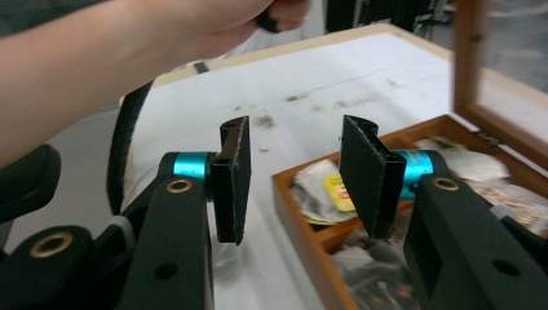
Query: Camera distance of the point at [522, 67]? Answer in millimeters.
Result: approx. 189 mm
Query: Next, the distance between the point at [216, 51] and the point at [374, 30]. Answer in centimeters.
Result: approx. 49.9 cm
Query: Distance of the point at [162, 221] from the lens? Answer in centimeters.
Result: approx. 6.3 cm
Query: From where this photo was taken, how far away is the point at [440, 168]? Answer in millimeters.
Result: approx. 85 mm
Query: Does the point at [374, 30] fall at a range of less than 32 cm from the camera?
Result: no
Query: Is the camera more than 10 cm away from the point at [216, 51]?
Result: yes
